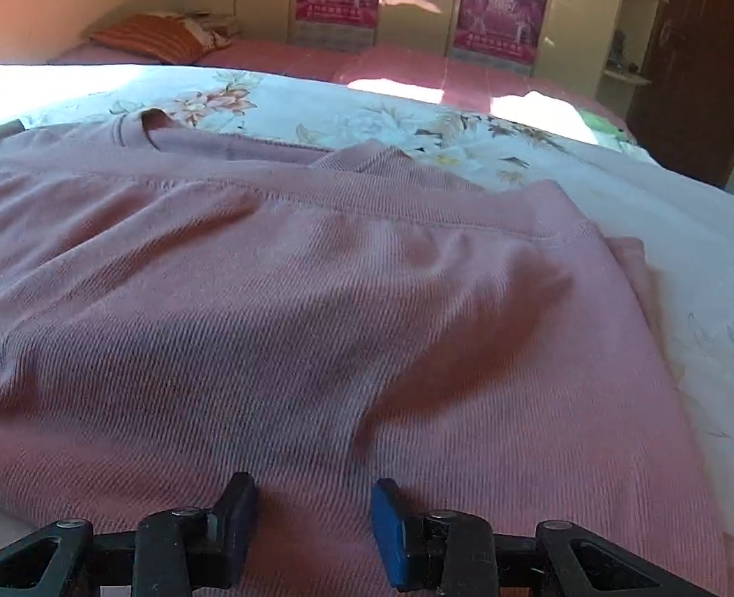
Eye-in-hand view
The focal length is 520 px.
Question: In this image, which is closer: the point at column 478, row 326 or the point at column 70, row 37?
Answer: The point at column 478, row 326.

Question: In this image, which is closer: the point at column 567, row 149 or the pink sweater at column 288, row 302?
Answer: The pink sweater at column 288, row 302.

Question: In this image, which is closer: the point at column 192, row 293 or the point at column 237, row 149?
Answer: The point at column 192, row 293.

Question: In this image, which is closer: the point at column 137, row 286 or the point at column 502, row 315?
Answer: The point at column 137, row 286.

